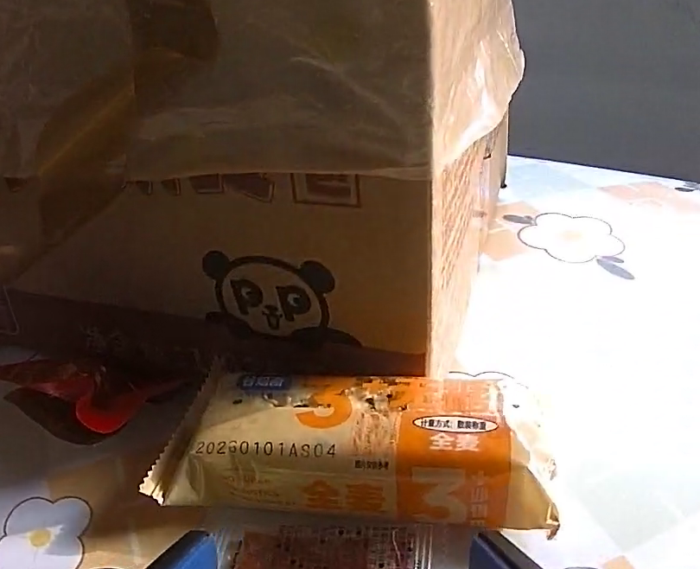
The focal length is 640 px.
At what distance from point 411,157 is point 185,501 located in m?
0.123

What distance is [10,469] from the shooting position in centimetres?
22.1

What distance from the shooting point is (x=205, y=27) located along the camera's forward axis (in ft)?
0.533

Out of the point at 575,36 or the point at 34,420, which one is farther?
the point at 575,36

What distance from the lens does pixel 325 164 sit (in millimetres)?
174

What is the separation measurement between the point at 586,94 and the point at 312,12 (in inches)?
54.99

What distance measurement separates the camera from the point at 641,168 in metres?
1.433

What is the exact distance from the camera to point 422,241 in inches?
7.15

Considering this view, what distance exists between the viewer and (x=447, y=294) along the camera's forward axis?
0.696 feet

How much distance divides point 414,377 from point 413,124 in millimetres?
82

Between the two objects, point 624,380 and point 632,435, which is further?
point 624,380

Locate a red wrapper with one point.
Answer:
(77, 398)

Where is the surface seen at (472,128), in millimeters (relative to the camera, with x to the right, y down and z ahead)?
(38, -49, 196)

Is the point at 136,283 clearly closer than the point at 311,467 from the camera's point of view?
No

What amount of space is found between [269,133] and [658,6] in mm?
1377

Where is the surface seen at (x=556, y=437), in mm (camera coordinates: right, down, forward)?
(73, 52, 214)

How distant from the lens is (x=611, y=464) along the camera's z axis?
0.201 meters

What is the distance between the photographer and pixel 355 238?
18.7 cm
